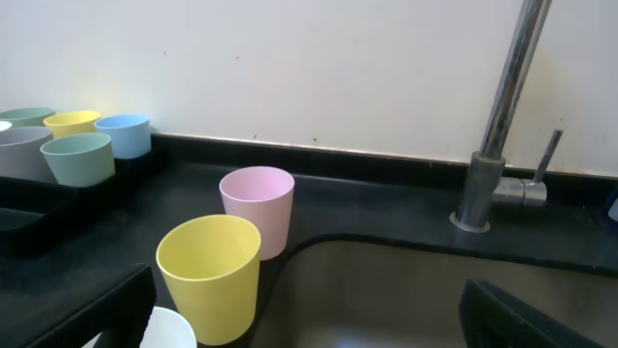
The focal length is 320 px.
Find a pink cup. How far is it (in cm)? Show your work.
Pixel: (256, 188)
Endpoints: (225, 208), (289, 216)
Size in the image = sqrt((289 - 225)**2 + (216 - 208)**2) = 64 px
True size ~ 6.6 cm
Distance from the camera = focal length * true size / size in the image = 320 * 6.6 / 64 = 33.0 cm
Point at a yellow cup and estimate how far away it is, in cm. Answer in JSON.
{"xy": [209, 249], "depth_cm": 27.6}
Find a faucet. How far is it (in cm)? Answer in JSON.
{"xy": [488, 188], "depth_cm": 37.6}
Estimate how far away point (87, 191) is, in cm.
39.3
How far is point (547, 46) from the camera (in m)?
0.408
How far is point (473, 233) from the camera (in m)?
0.402
